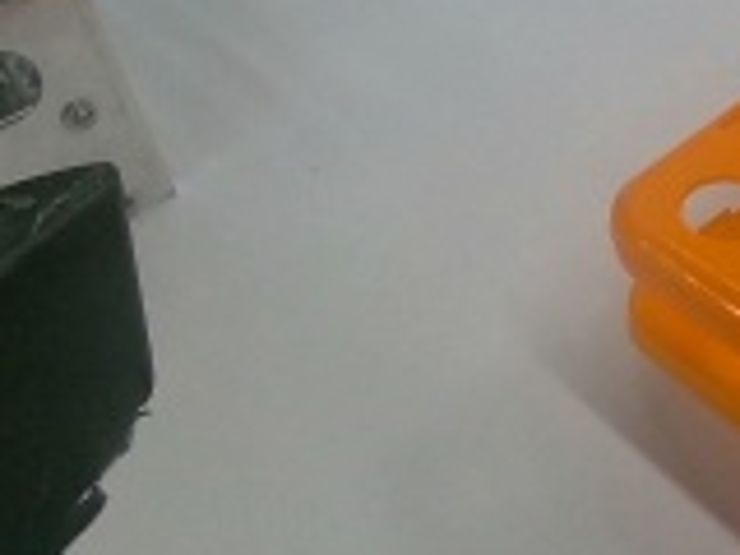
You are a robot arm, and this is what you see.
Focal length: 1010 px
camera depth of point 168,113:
32.8 cm
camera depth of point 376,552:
20.8 cm
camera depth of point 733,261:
17.6 cm
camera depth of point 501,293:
24.8 cm
